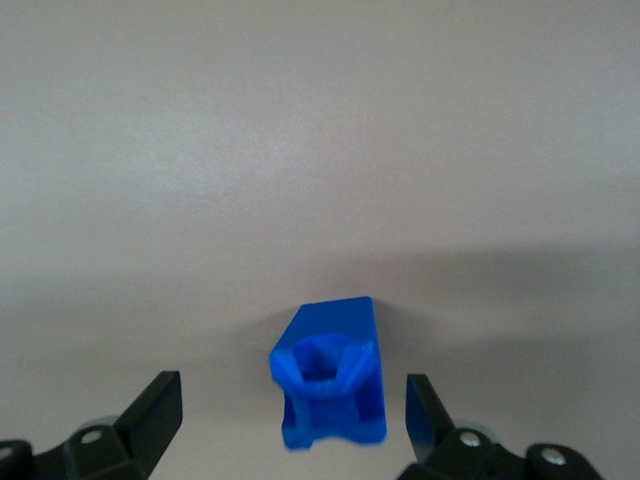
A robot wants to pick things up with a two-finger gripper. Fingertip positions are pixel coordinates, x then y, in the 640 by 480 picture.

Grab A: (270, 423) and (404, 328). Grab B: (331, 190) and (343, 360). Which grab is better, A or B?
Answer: A

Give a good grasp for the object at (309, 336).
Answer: [[263, 380], [404, 361]]

